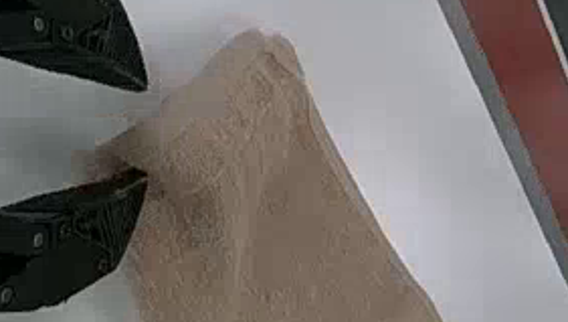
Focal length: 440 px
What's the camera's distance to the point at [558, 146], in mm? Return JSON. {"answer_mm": 2488}
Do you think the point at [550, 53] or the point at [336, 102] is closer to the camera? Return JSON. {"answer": "point at [336, 102]"}
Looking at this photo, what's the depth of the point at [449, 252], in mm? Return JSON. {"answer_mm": 388}
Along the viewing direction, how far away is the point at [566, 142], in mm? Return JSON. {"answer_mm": 2576}
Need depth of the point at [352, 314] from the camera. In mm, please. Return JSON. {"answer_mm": 312}
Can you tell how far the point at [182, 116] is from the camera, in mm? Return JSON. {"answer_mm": 248}
